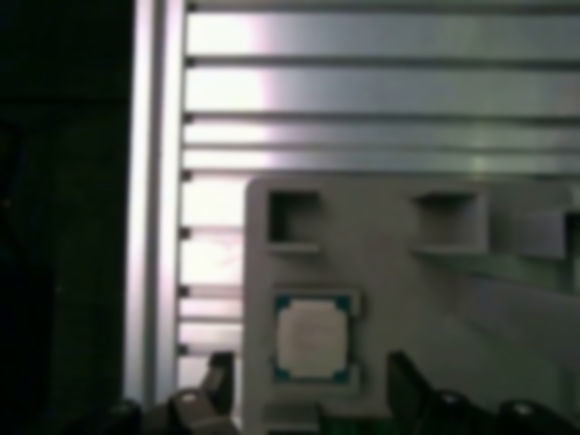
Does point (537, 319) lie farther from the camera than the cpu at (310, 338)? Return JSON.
{"value": false}
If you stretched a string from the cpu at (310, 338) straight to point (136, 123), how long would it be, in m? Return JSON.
{"value_m": 0.186}
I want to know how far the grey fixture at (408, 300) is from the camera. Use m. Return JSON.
{"value_m": 0.235}
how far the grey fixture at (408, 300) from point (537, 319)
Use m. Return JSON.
{"value_m": 0.083}
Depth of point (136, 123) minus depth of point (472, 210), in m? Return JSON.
{"value_m": 0.044}
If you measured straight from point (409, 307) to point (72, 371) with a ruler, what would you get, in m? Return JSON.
{"value_m": 1.181}
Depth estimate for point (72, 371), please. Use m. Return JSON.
{"value_m": 1.073}
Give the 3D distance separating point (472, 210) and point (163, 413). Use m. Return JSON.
{"value_m": 0.185}
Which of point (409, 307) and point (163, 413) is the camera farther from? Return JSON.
{"value": "point (409, 307)"}
